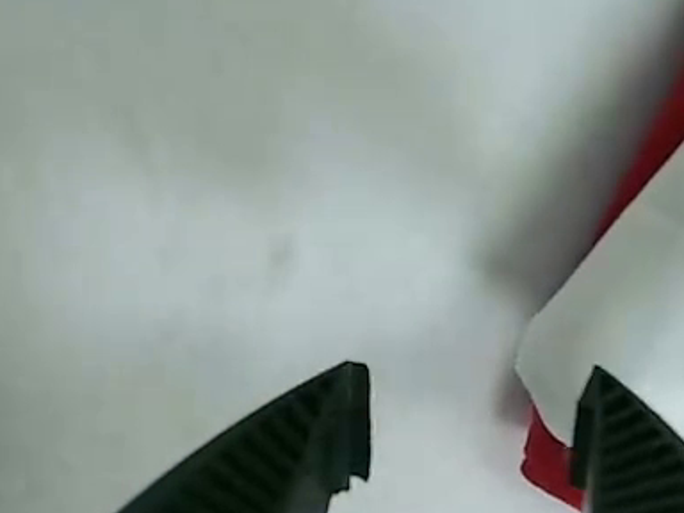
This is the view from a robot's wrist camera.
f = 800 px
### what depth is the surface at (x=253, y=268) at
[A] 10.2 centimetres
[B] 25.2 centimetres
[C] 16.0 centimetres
[C] 16.0 centimetres

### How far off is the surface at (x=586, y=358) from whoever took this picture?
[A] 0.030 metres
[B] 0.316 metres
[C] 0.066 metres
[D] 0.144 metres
[D] 0.144 metres

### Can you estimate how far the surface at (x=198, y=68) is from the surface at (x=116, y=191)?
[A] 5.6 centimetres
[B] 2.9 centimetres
[B] 2.9 centimetres

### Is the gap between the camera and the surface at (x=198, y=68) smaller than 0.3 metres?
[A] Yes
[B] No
[A] Yes

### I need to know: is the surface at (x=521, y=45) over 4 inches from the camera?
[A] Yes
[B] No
[A] Yes

